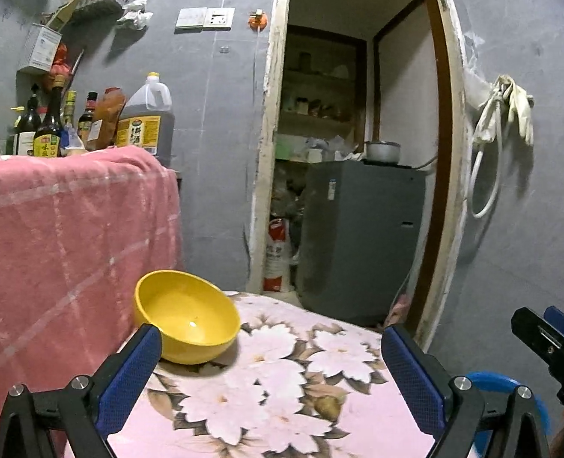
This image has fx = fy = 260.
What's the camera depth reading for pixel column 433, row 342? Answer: 913 mm.
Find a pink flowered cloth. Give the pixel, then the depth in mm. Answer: column 280, row 408, 247 mm
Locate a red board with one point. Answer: Not in frame.
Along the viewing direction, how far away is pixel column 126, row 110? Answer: 493 mm.
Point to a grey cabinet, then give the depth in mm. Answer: column 362, row 237, 1175 mm
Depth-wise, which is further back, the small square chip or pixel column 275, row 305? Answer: No small square chip visible.
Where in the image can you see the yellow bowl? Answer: column 186, row 316
